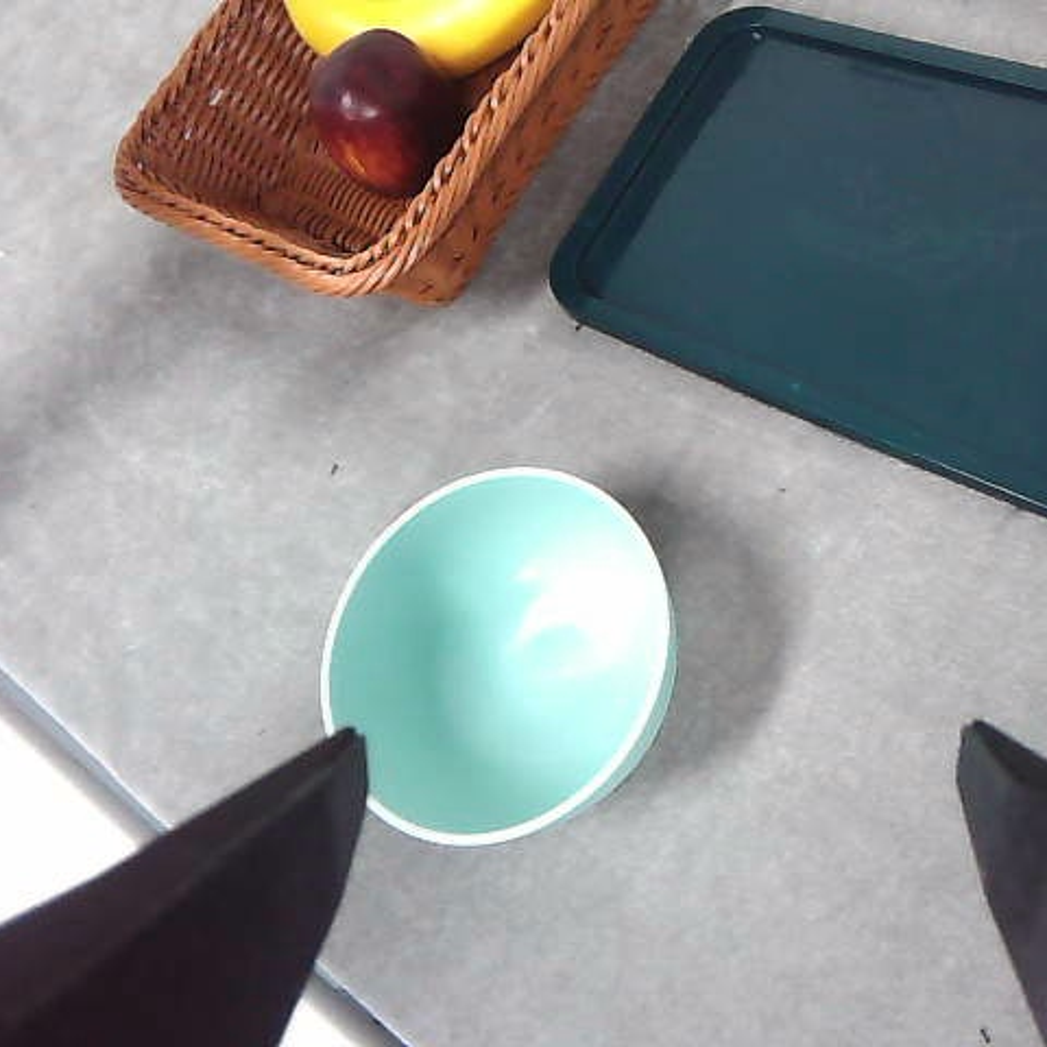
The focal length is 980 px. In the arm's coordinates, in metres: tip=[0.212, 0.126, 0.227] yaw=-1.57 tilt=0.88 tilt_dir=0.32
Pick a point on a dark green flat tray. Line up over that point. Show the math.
Dark green flat tray: pixel (963, 262)
Where the gripper would land: (900, 901)
Gap right in the image ≈ 0.045 m
Gap up in the image ≈ 0.217 m
Image right, in the arm's axes = (cos(yaw), sin(yaw)) = (cos(-1.57), sin(-1.57)) = (0.001, -1.000)
Image up, in the arm's axes = (-sin(yaw), cos(yaw)) = (1.000, 0.001)
Move = gap right * image right + gap up * image up = 0.045 * (0.001, -1.000) + 0.217 * (1.000, 0.001) = (0.217, -0.045) m
Goal = tip + move = (0.212, 0.126) + (0.217, -0.045) = (0.429, 0.081) m
Length of the move = sqrt(0.217^2 + (-0.045)^2) = 0.222 m
Lined up to begin with (within 0.02 m)? 0.222 >= 0.02, so no
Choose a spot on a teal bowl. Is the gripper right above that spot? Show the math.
Teal bowl: pixel (498, 653)
Where the gripper would land: (900, 901)
Gap right in the image ≈ -0.137 m
Gap up in the image ≈ 0.087 m
Image right, in the arm's axes = (cos(yaw), sin(yaw)) = (cos(-1.57), sin(-1.57)) = (0.001, -1.000)
Image up, in the arm's axes = (-sin(yaw), cos(yaw)) = (1.000, 0.001)
Move = gap right * image right + gap up * image up = -0.137 * (0.001, -1.000) + 0.087 * (1.000, 0.001) = (0.087, 0.137) m
Goal = tip + move = (0.212, 0.126) + (0.087, 0.137) = (0.299, 0.263) m
Length of the move = sqrt(0.087^2 + 0.137^2) = 0.162 m
Lined up (within 0.02 m)? 0.162 >= 0.02, so no
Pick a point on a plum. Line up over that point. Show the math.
Plum: pixel (380, 105)
Where the gripper would land: (900, 901)
Gap right in the image ≈ -0.173 m
Gap up in the image ≈ 0.306 m
Image right, in the arm's axes = (cos(yaw), sin(yaw)) = (cos(-1.57), sin(-1.57)) = (0.001, -1.000)
Image up, in the arm's axes = (-sin(yaw), cos(yaw)) = (1.000, 0.001)
Move = gap right * image right + gap up * image up = -0.173 * (0.001, -1.000) + 0.306 * (1.000, 0.001) = (0.306, 0.173) m
Goal = tip + move = (0.212, 0.126) + (0.306, 0.173) = (0.518, 0.299) m
Length of the move = sqrt(0.306^2 + 0.173^2) = 0.352 m
Lined up to begin with (within 0.02 m)? 0.352 >= 0.02, so no
